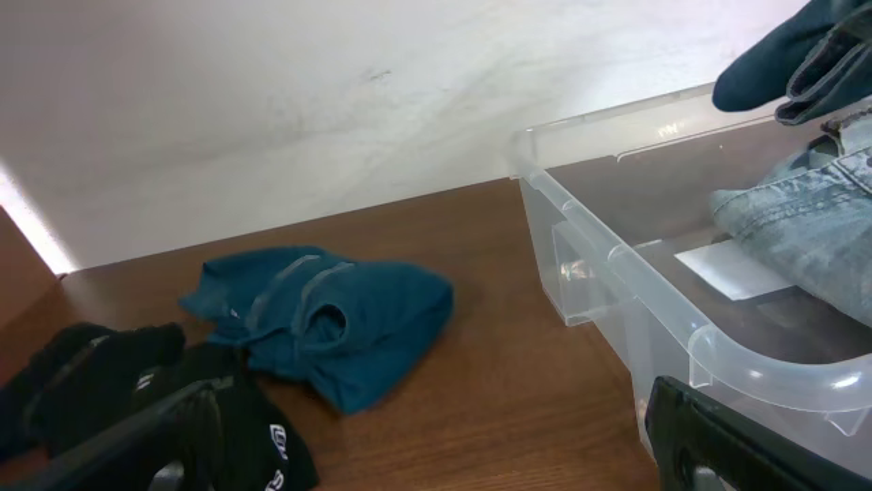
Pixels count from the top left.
How far past the fingertips, in the pointing direction, is the jeans at (797, 220)? Give it in centimeters. Number only.
Answer: 22.1
What is the forward (approach-axis) distance from the jaw tips to the container at (619, 169)? Give it in centimeters. Number only.
Answer: 28.9
Give the lateral move that would center the gripper on the container at (619, 169). Give it in centimeters. Number only. Use signs: + is right.
Answer: 15.1
